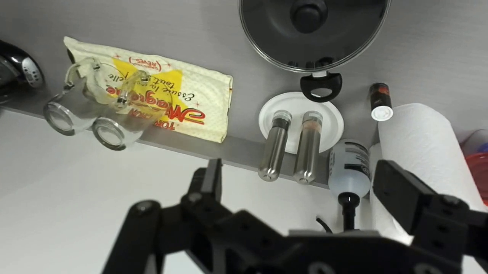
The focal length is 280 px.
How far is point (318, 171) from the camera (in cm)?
82.4
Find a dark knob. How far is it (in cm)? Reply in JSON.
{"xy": [302, 19], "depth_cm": 44.1}
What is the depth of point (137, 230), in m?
0.095
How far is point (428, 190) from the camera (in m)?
0.125
